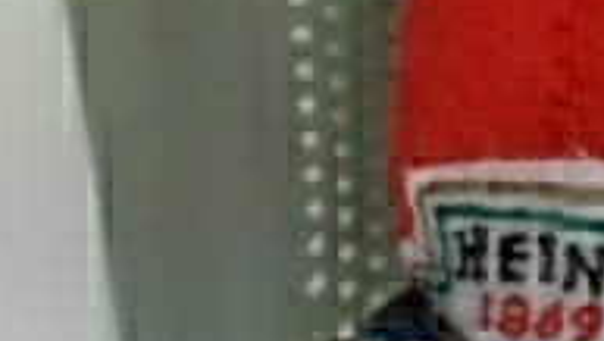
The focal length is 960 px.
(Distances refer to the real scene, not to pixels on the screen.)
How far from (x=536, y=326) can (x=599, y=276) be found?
11 mm

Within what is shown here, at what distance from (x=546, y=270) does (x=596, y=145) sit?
0.02 metres

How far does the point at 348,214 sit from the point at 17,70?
7.0 cm

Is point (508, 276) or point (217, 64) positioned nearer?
point (508, 276)

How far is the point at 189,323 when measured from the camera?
20.0 centimetres

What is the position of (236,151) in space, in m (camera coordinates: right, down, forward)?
(-0.013, -0.004, 0.192)

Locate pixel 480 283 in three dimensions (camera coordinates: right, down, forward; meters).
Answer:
(0.025, 0.016, 0.136)

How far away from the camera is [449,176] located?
5.37 inches

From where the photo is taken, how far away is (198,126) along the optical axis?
19.2 cm

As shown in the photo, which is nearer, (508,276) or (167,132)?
(508,276)

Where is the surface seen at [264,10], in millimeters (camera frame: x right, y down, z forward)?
(-7, -30, 185)

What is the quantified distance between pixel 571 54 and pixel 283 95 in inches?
2.84

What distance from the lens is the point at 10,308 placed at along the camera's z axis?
0.662 ft

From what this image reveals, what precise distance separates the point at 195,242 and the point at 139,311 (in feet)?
0.06

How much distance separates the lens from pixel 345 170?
7.50 inches

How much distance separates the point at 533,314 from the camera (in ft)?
0.44

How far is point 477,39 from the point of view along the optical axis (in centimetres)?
13.3

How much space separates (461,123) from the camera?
0.14 metres

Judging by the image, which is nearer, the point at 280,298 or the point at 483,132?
the point at 483,132

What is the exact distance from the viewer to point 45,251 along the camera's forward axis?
0.657 ft
